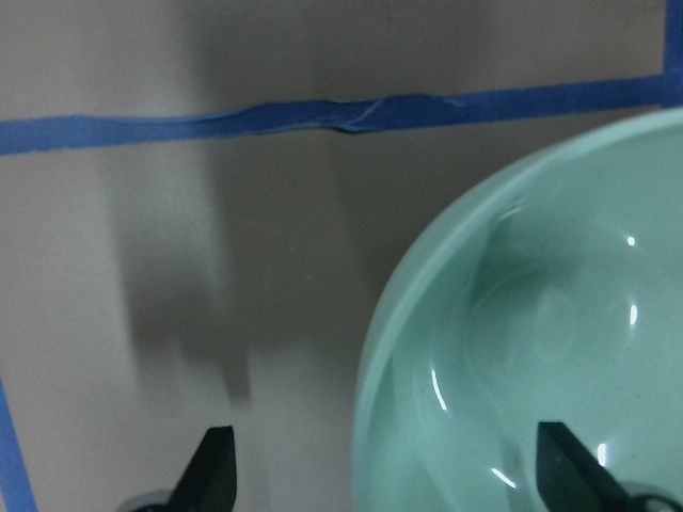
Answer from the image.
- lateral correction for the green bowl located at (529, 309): Right 5 cm
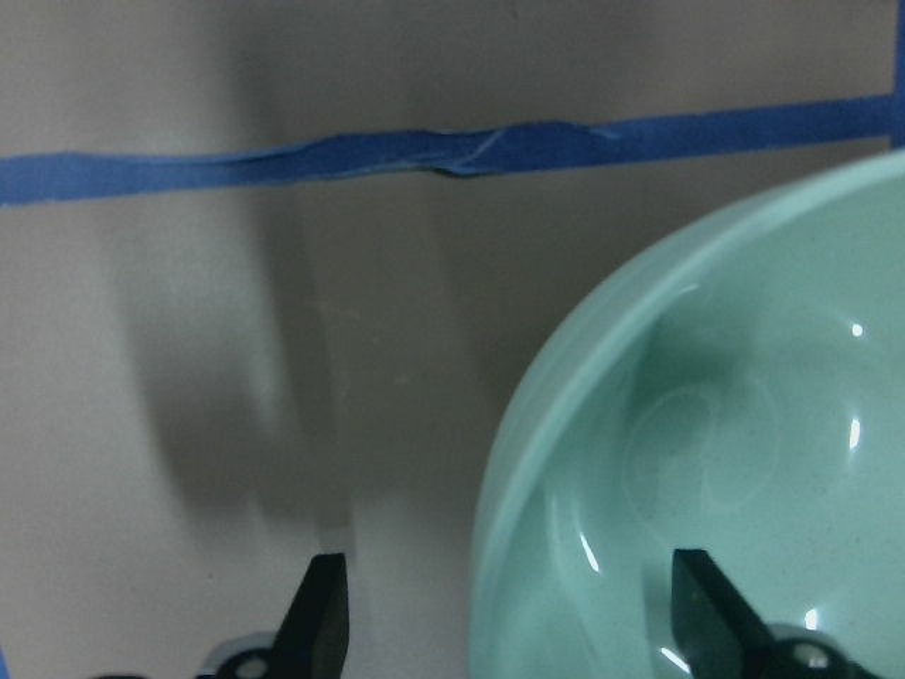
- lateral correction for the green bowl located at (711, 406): Right 5 cm
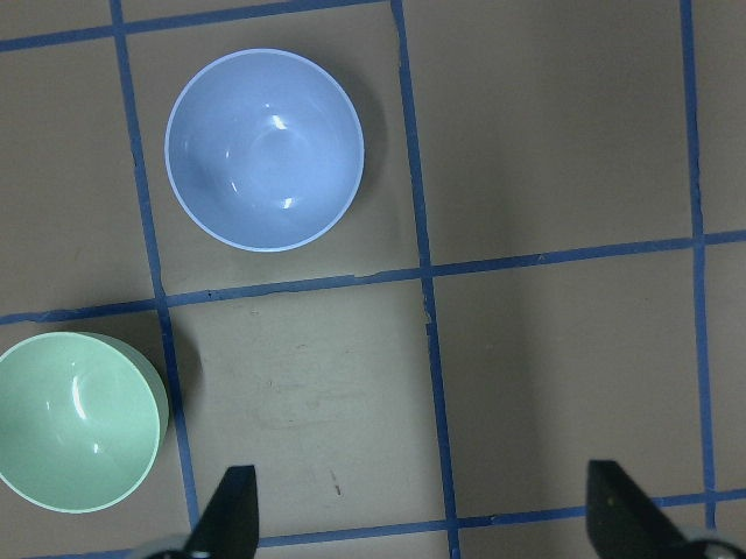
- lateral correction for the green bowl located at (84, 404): Left 28 cm
